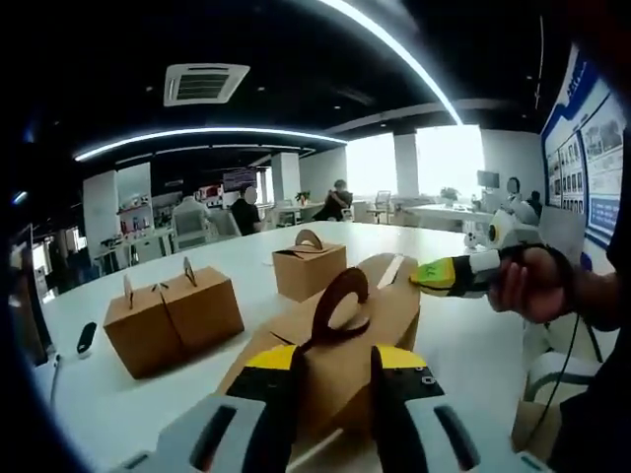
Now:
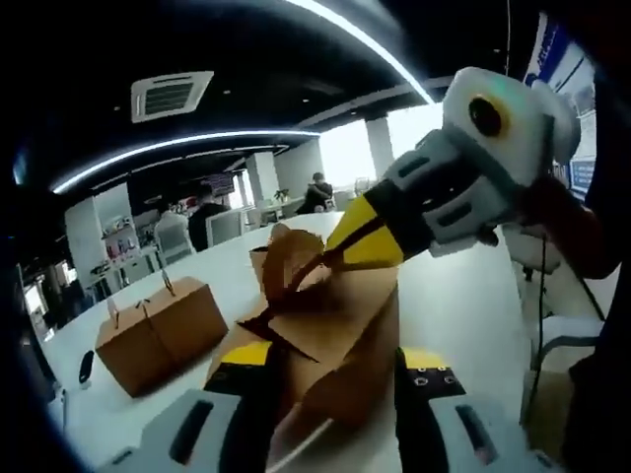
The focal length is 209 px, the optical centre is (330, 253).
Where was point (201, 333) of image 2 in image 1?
[217, 325]
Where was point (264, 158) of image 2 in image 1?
[290, 158]
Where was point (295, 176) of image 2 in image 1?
[317, 181]
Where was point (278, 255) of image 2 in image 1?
moved
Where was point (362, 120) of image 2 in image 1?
[390, 134]
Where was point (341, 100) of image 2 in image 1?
[372, 110]
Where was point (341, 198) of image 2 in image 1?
[361, 209]
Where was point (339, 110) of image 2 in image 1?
[369, 121]
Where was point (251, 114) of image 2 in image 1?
[282, 114]
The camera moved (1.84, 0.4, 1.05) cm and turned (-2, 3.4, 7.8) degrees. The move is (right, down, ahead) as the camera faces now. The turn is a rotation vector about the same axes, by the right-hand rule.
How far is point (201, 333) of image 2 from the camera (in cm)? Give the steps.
Match in image 1: (217, 325)
Lens distortion: too large to triangulate
Depth ≈ 22.1 cm
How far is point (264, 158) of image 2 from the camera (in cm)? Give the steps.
Match in image 1: (290, 158)
Lens distortion: too large to triangulate
Depth ≈ 514.9 cm
